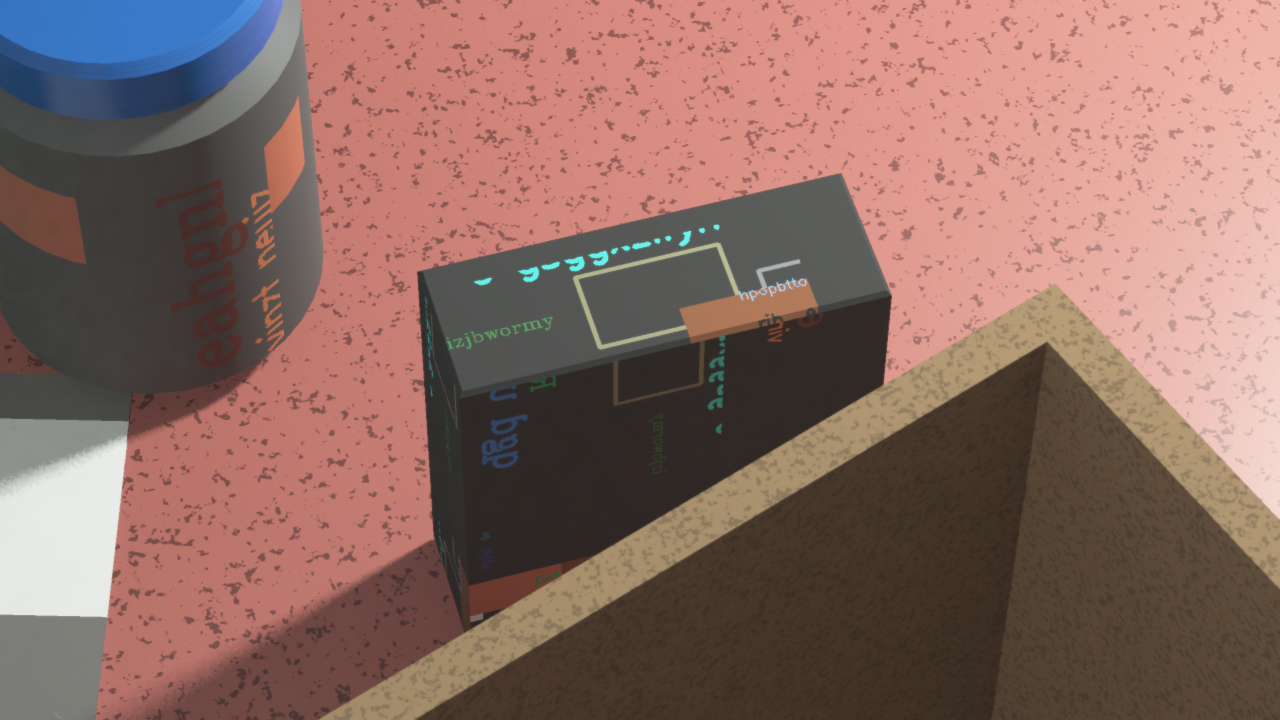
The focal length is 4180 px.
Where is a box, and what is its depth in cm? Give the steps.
Position in the image: (634, 374)
Endpoints: (428, 454), (886, 348)
Size in pixels = sqrt((886 - 428)^2 + (454 - 348)^2) = 470 px
Actual size: about 8.6 cm
Depth = focal length * actual size / size in pixels = 4180 * 8.6 / 470 = 76.5 cm
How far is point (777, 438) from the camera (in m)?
0.73
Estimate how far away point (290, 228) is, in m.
0.78
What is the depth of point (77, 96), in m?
0.72
